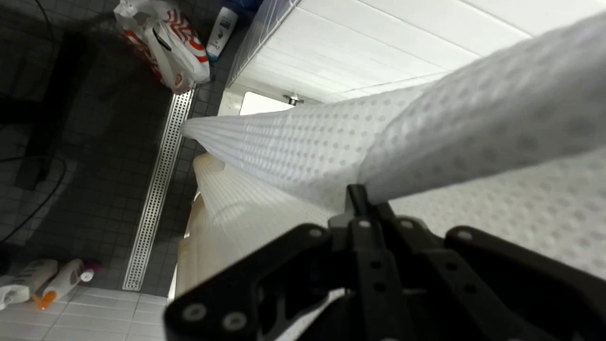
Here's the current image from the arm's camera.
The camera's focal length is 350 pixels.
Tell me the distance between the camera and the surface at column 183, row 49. 1125 millimeters
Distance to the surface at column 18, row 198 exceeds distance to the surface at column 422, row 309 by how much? 1202 millimeters
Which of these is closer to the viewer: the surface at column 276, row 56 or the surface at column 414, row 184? The surface at column 414, row 184
